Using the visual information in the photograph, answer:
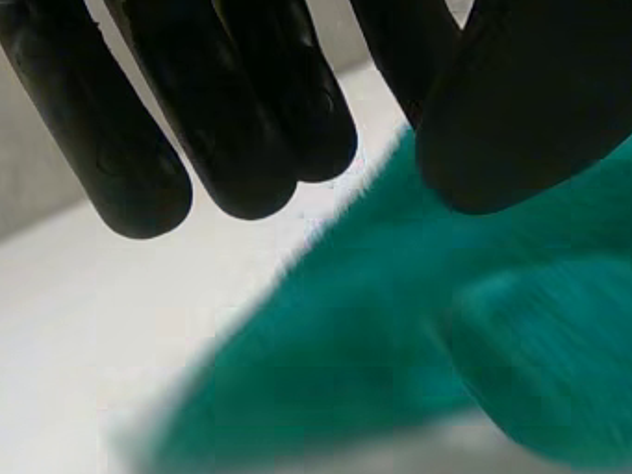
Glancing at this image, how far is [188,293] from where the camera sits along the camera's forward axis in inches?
17.58

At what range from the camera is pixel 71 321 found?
45.7 cm

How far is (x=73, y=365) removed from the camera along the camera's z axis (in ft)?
1.36

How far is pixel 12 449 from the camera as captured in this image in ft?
1.21

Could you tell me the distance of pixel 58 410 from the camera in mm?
385

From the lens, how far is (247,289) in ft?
1.42

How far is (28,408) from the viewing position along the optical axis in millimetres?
392

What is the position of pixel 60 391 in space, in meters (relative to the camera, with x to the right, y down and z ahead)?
(-0.138, 0.084, 0.398)

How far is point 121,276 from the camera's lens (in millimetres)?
486

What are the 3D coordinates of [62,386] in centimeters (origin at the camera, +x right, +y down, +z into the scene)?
(-13.9, 8.2, 40.3)

